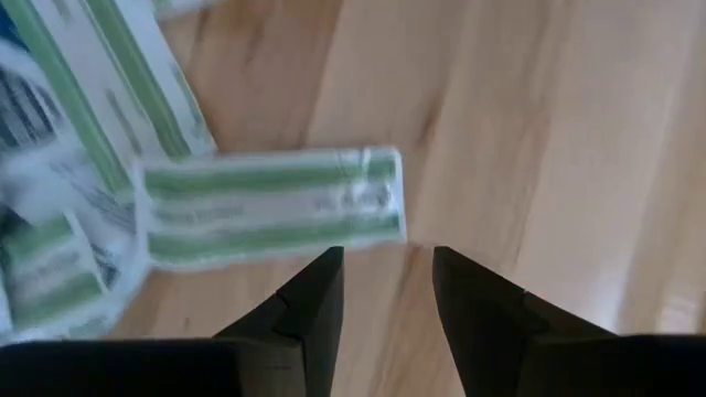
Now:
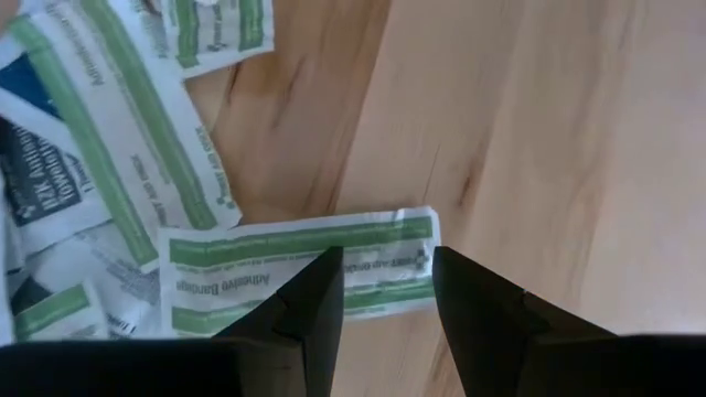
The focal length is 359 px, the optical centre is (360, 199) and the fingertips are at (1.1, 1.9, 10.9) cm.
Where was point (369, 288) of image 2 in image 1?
[335, 220]
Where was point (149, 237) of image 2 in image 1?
[124, 169]
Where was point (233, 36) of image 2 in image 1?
out of view
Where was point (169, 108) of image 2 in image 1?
[143, 47]
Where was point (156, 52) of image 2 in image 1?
out of view
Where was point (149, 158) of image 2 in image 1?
[123, 92]
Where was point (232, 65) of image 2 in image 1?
[202, 5]
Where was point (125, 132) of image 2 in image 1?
[98, 68]
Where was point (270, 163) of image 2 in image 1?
[244, 99]
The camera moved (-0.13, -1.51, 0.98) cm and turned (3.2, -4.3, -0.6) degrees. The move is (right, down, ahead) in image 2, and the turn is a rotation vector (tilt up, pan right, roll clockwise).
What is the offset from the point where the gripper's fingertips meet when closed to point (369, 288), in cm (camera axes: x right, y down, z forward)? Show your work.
Match in image 1: (335, 220)
Lens distortion: small
With the camera's turn undone = (335, 220) rotated by (-3.2, 4.3, 0.6) degrees = (362, 240)
Shift in y = 240 - 288 = -48 px
Pixels from centre = 240 - 199 = 41 px
Depth = (focal length * move down - pixels from centre * move ahead) / shift = (359 * (-1.51) - 41 * 0.98) / (-48) = (-542.09 - 40.18) / (-48) = -582.27 / (-48) = 12.1 cm
Right of the camera = (x - centre x) * depth / focal length = (369 - 360) * 12.1 / 359 = 0.3 cm
Down from the camera = (y - centre y) * depth / focal length = (288 - 199) * 12.1 / 359 = 3.0 cm
From the fingertips = (right, down, depth) - fingertips = (0.3, 3.0, 12.1) - (1.1, 1.9, 10.9) = (-0.8, 1.1, 1.2) cm
Between the fingers? maybe
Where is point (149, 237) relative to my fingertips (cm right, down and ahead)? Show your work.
Match in image 1: (124, 169)
Lens distortion: small
With the camera's turn undone = (124, 169) rotated by (-3.2, 4.3, 0.6) degrees = (162, 188)
Shift in y = 188 - 237 = -49 px
Pixels from centre = 188 - 199 = -11 px
Depth = (focal length * move down - pixels from centre * move ahead) / shift = (359 * (-1.51) - (-11) * 0.98) / (-49) = (-542.09 - (-10.78)) / (-49) = -531.31 / (-49) = 10.8 cm
Right of the camera = (x - centre x) * depth / focal length = (149 - 360) * 10.8 / 359 = -6.3 cm
Down from the camera = (y - centre y) * depth / focal length = (237 - 199) * 10.8 / 359 = 1.1 cm
From the fingertips = (right, down, depth) - fingertips = (-6.3, 1.1, 10.8) - (1.1, 1.9, 10.9) = (-7.4, -0.8, -0.1) cm
Between the fingers? no
